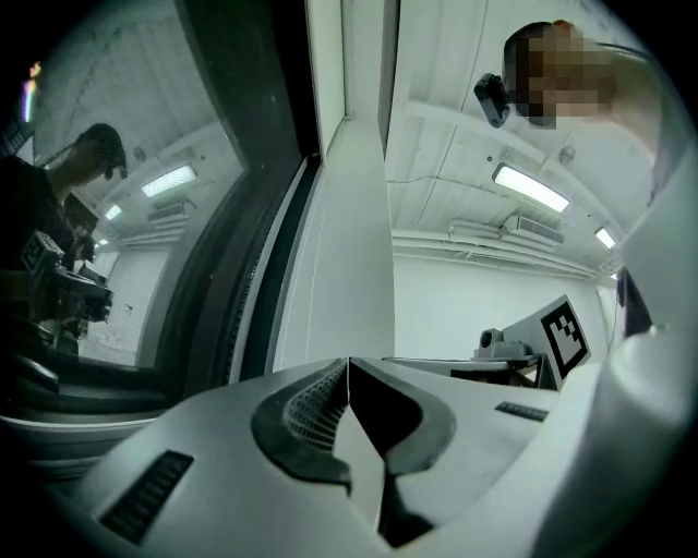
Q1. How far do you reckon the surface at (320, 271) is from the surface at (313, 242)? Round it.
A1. 9 centimetres

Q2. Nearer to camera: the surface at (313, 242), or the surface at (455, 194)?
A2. The surface at (313, 242)

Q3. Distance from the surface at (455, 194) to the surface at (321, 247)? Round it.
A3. 203 centimetres

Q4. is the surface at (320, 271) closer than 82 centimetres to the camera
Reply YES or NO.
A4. YES

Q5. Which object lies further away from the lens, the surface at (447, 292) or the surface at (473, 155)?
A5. The surface at (447, 292)

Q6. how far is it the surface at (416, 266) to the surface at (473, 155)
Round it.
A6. 154 centimetres

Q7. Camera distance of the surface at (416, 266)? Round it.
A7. 228 centimetres

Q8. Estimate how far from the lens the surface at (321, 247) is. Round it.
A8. 40 centimetres

